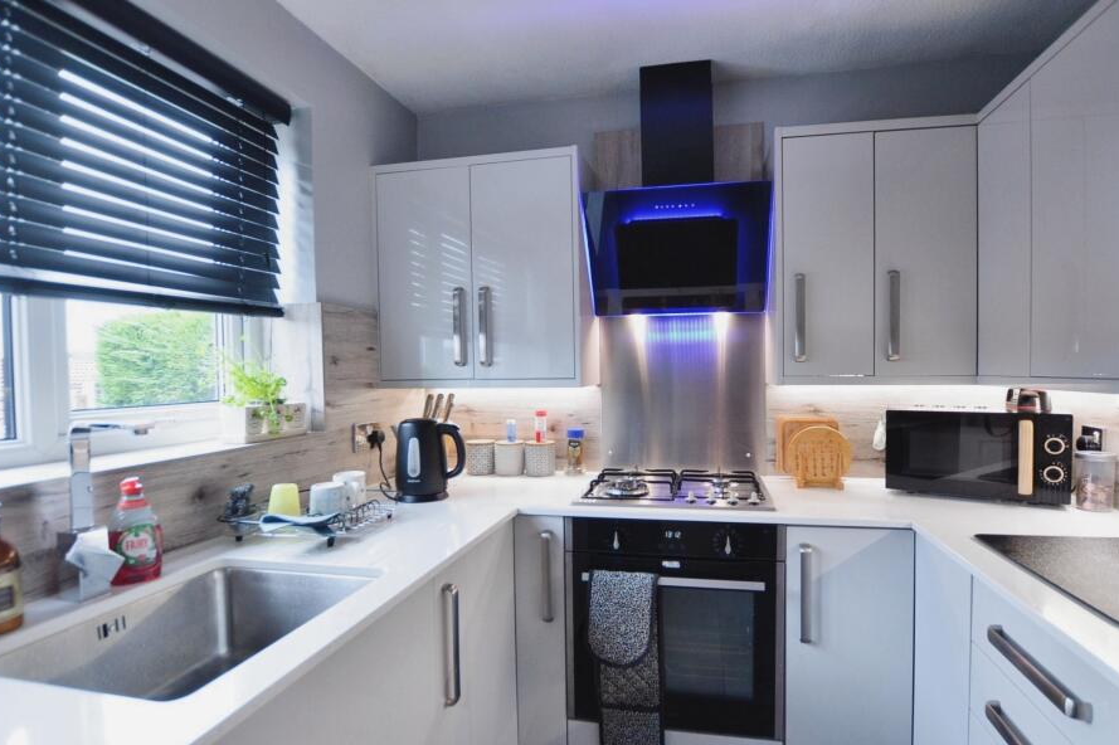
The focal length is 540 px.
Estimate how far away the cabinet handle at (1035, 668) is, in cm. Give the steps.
Edge pixels: (987, 627), (1086, 720)
Physical size ≈ 21.3 cm
Apparent size = √((1086 - 987)² + (720 - 627)²) = 136 px
Distance = focal length · physical size / apparent size = 540 · 21.3 / 136 = 84.6 cm
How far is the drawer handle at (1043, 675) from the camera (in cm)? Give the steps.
Edge pixels: (987, 628), (1086, 720)
Physical size ≈ 21.4 cm
Apparent size = √((1086 - 987)² + (720 - 628)²) = 135 px
Distance = focal length · physical size / apparent size = 540 · 21.4 / 135 = 85.6 cm
